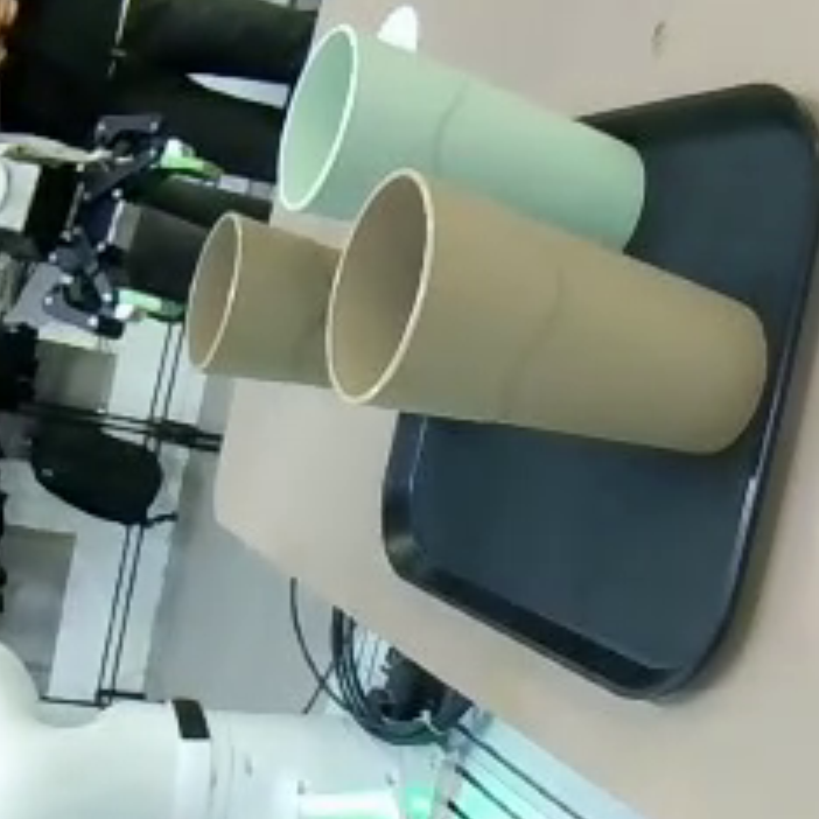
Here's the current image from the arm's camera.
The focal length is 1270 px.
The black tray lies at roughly 579 mm from the camera.
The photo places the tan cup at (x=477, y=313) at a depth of 422 mm.
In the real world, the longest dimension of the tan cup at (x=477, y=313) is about 171 mm.
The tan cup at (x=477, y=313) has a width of 72 mm.
